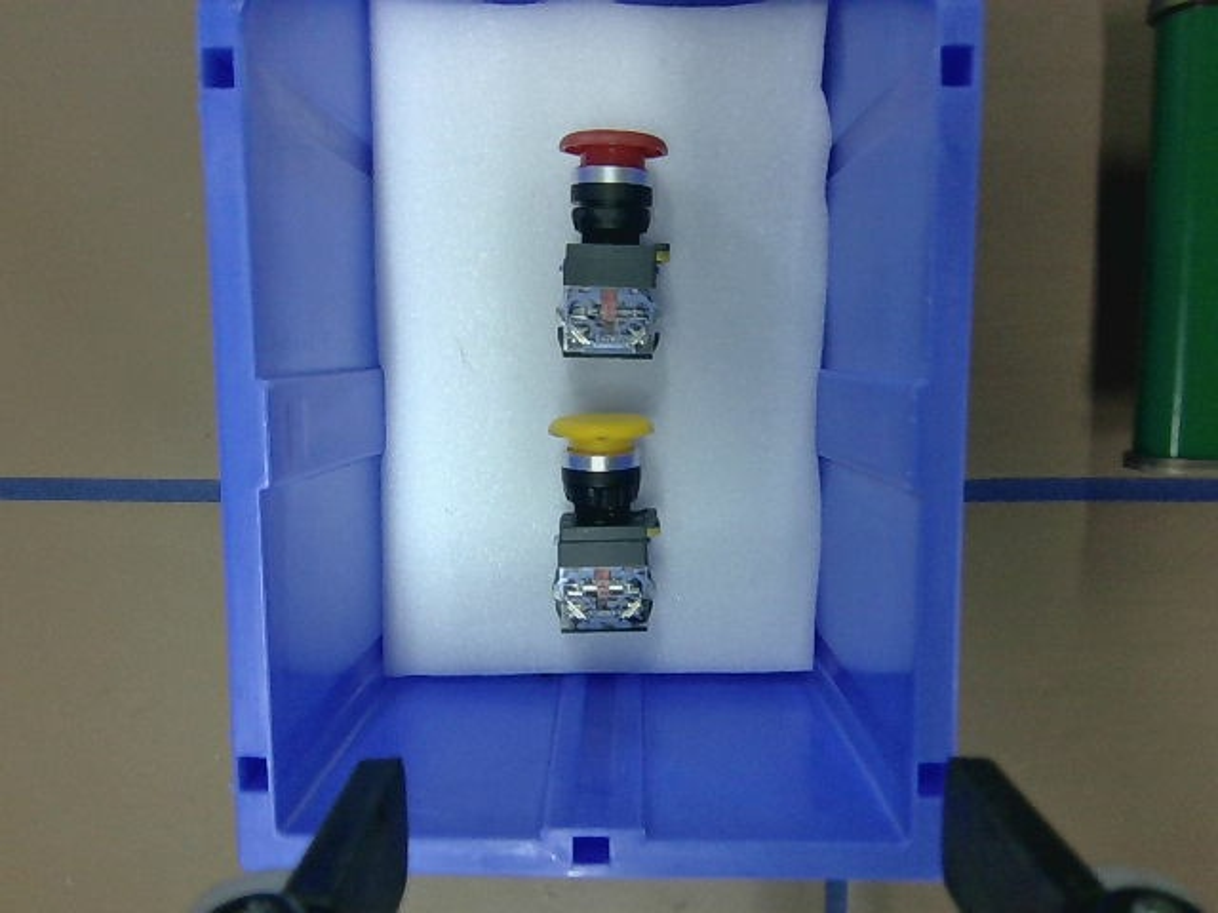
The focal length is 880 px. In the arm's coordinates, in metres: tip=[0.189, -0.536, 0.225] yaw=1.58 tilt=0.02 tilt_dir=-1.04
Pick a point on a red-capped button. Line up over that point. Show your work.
Red-capped button: at (598, 147)
Going straight down, the gripper lands at: (652, 548)
Offset right in the picture ≈ -0.019 m
Offset up in the picture ≈ 0.150 m
Picture right, in the arm's axes = (cos(yaw), sin(yaw)) = (cos(1.58), sin(1.58)) = (-0.009, 1.000)
Picture up, in the arm's axes = (-sin(yaw), cos(yaw)) = (-1.000, -0.009)
Move = offset right × picture right + offset up × picture up = -0.019 × (-0.009, 1.000) + 0.150 × (-1.000, -0.009) = (-0.150, -0.020) m
New position = tip + move = (0.189, -0.536) + (-0.150, -0.020) = (0.039, -0.556) m
Length of the move = √((-0.150)² + (-0.020)²) = 0.151 m
Lined up before moving (within 0.02 m)? 0.151 ≥ 0.02, so no
